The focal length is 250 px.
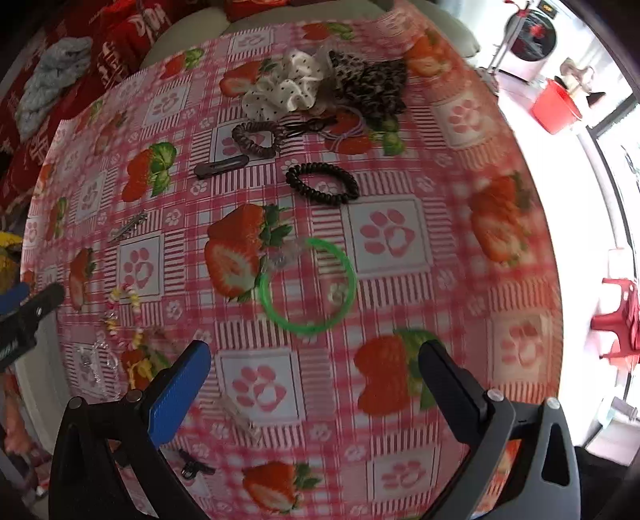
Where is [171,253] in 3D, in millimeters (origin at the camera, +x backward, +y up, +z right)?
(-217, 20, -143)

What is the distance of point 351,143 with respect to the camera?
8.73 inches

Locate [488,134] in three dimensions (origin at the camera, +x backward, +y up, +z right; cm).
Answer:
(-17.4, 14.1, 17.8)

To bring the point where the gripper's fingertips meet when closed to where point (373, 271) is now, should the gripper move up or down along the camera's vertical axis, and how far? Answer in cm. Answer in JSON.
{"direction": "up", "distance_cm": 3.8}

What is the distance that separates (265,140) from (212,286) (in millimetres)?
157

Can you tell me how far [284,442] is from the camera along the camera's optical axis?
7.42 inches

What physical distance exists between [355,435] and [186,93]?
46.4 cm

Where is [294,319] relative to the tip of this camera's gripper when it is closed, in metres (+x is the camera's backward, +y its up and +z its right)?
(-0.074, -0.002, -0.017)

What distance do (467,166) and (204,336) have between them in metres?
0.311

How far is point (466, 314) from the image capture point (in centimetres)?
19.4

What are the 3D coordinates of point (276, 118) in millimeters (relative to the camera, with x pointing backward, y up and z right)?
(-224, 165, -40)

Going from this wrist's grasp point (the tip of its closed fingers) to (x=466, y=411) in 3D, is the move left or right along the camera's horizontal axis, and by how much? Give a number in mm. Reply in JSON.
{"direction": "right", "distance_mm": 52}

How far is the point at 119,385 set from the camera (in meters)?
0.202

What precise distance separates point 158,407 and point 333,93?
28.4 centimetres

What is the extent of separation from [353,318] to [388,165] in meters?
0.149

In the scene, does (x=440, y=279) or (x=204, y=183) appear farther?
(x=204, y=183)

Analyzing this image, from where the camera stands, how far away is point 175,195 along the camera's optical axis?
22.5 centimetres

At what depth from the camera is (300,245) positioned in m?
0.211

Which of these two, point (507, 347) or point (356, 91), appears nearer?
point (507, 347)

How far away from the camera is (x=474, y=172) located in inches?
7.85

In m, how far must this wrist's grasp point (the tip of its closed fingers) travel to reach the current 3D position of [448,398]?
0.074

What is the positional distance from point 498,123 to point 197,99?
36.2 cm

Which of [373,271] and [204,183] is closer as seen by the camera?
[373,271]

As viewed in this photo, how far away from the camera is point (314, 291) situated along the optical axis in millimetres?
205

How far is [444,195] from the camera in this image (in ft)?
0.687
